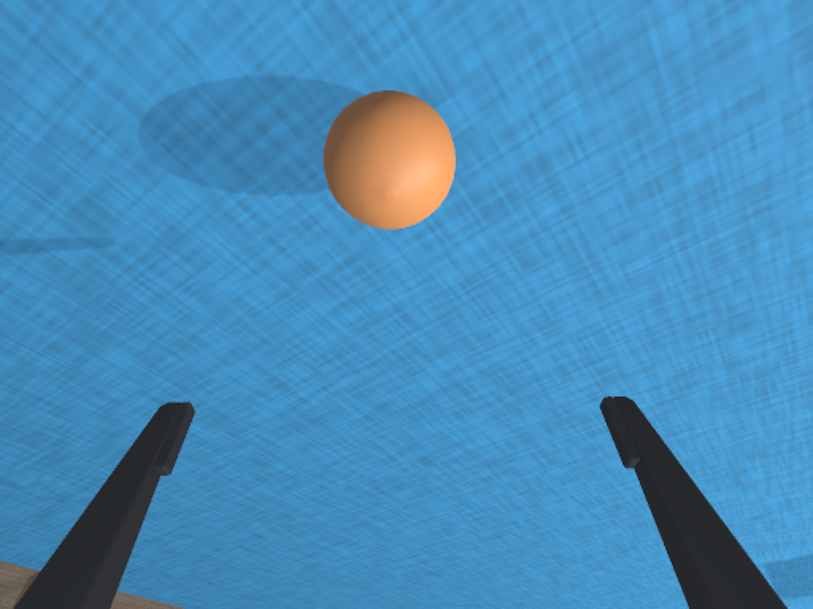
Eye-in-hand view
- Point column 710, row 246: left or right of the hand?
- Right
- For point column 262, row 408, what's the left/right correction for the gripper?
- Left: 7.8 cm
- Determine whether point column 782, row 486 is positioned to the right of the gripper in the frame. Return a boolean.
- True
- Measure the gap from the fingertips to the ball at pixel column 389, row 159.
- 6.3 cm
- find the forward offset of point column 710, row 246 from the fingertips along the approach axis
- 8.4 cm
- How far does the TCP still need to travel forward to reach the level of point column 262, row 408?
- 8.4 cm
